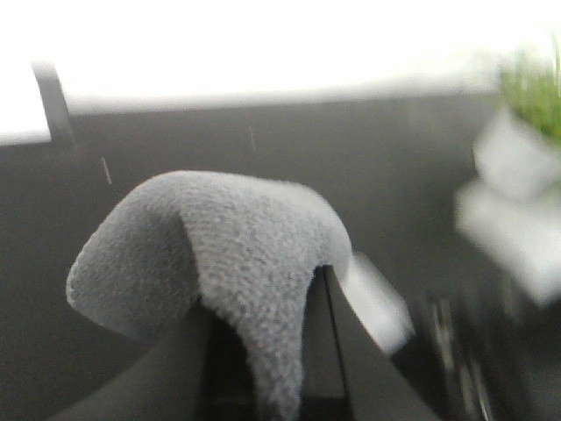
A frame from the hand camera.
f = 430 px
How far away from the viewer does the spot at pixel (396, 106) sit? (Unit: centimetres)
Roughly 93.8 centimetres.
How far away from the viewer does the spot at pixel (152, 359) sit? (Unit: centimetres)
Roughly 7.7 centimetres.
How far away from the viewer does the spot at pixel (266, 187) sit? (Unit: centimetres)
Roughly 11.7 centimetres.
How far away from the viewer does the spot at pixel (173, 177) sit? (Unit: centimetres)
Roughly 11.6 centimetres.
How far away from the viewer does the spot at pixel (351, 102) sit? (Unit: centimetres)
Roughly 92.9 centimetres.
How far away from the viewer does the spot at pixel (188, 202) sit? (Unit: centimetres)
Roughly 10.8 centimetres.
